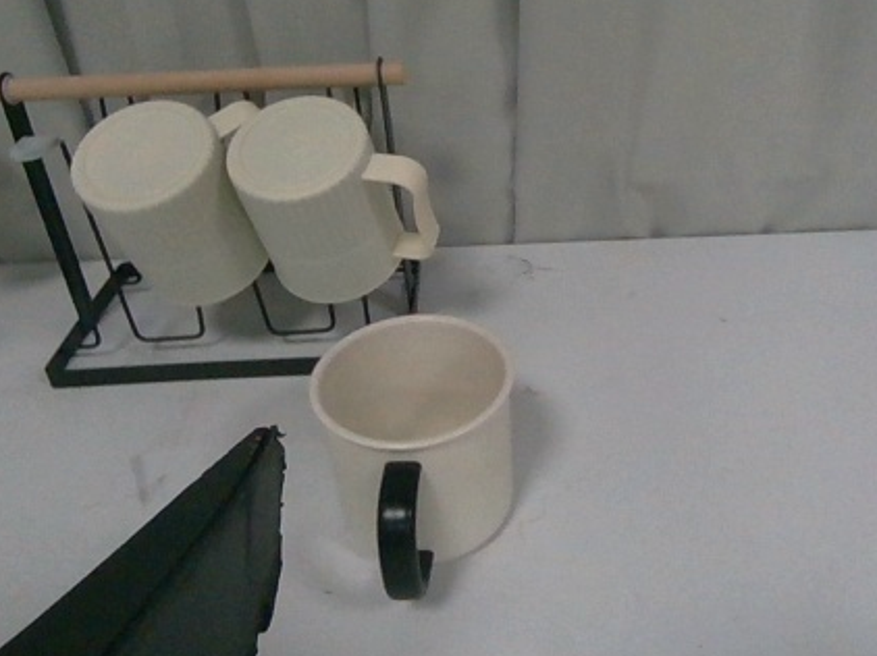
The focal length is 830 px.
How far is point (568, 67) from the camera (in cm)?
54.2
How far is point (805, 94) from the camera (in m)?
0.567
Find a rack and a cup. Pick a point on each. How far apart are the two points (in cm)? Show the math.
Rack: at (368, 82), depth ≈ 47.8 cm
Cup: at (410, 393), depth ≈ 44.7 cm
Difference in the image plane ≈ 17.7 cm
Depth difference = 47.8 - 44.7 = 3.1 cm
Distance = √(difference in the image plane² + depth difference²) = √(17.7² + 3.1²) = 18.0 cm
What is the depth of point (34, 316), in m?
0.575
